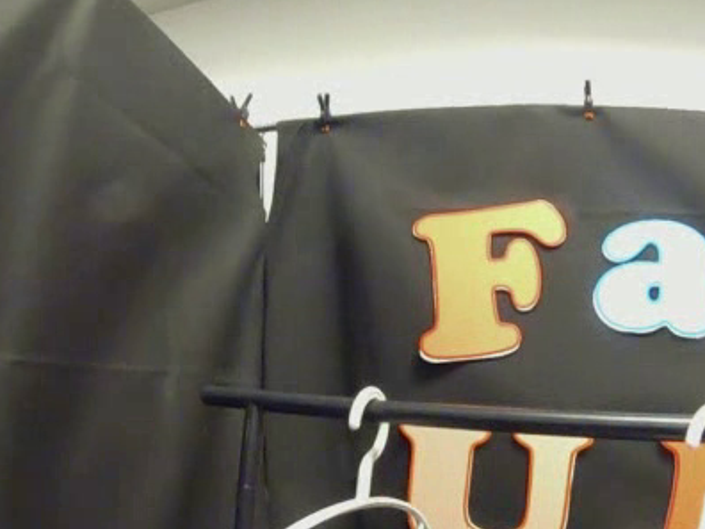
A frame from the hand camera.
1. What is the depth separation between pixel 43,357 and pixel 223,113, the farther of the two?
Options: 493 mm | 1687 mm | 267 mm | 912 mm
493 mm
2. How far off is pixel 381,358 from whoever took this picture?
Options: 944 mm | 1868 mm | 477 mm
944 mm
3. Between pixel 381,358 and pixel 218,241, how far is it?
Options: 1651 mm | 608 mm | 1002 mm | 369 mm
369 mm
4. So which is further, pixel 218,241 or pixel 198,13?
Options: pixel 218,241 | pixel 198,13
pixel 198,13
5. the depth at pixel 216,189?
Options: 1004 mm | 467 mm
1004 mm
6. From this vantage point, how far off is pixel 591,216?
Options: 618 mm | 416 mm | 918 mm
918 mm
